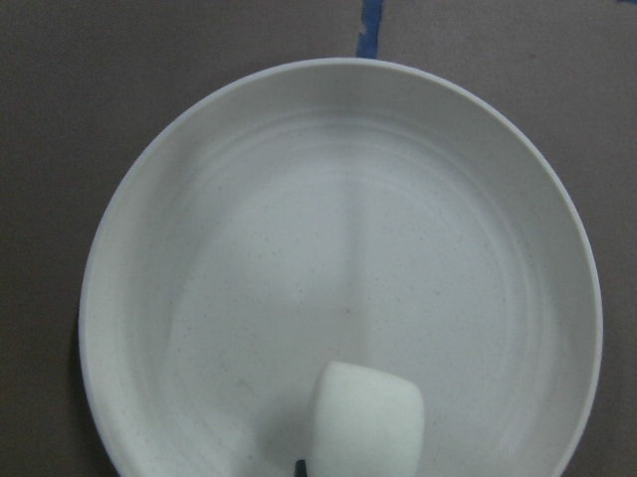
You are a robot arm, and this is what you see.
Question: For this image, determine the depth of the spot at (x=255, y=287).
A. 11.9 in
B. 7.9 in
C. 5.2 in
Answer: B.

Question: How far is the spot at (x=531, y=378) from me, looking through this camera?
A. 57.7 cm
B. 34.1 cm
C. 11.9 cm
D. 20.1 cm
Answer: D.

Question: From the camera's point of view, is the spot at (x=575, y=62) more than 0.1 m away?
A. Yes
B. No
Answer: A.

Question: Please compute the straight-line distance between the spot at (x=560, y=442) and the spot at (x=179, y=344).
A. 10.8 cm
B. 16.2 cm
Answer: B.

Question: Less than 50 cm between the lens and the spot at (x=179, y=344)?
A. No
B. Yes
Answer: B.

